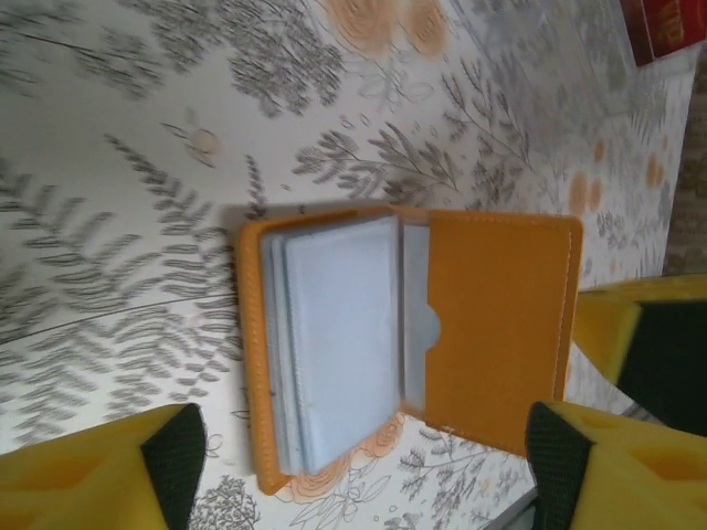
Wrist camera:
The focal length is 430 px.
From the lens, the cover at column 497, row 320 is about 0.171 m away.
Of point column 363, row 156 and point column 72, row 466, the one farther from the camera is point column 363, row 156.
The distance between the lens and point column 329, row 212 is 0.176 m.
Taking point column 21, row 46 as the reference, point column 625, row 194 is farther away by 0.337 m.
